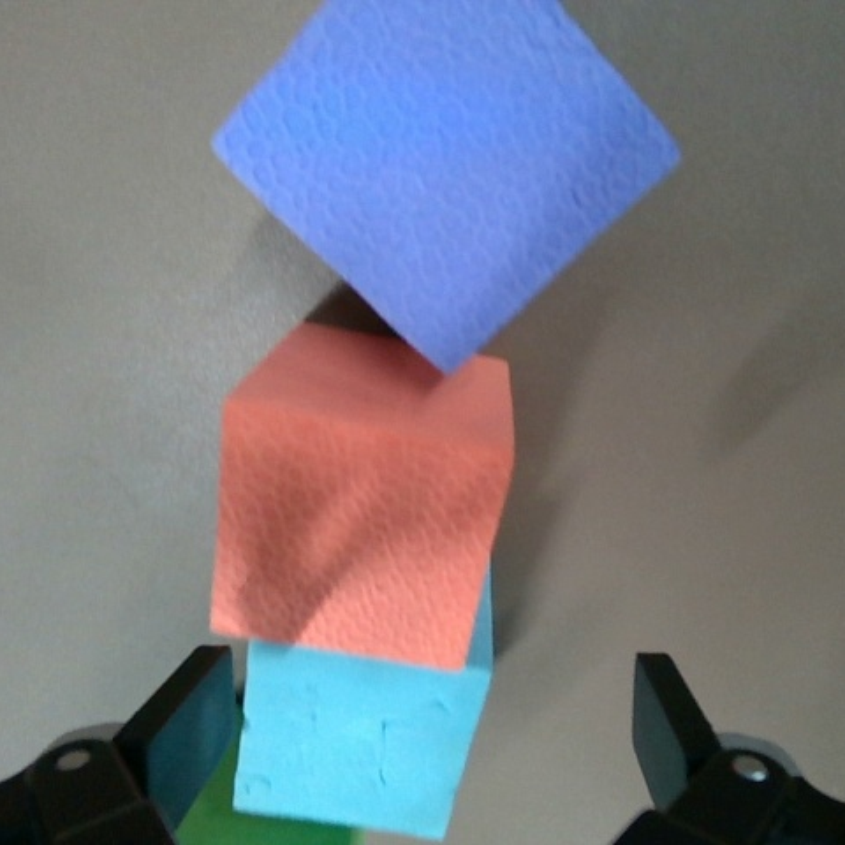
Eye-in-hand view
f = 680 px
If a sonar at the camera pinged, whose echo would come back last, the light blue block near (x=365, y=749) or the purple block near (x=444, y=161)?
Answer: the light blue block
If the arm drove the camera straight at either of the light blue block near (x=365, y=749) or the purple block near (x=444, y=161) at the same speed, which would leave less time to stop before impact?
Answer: the purple block
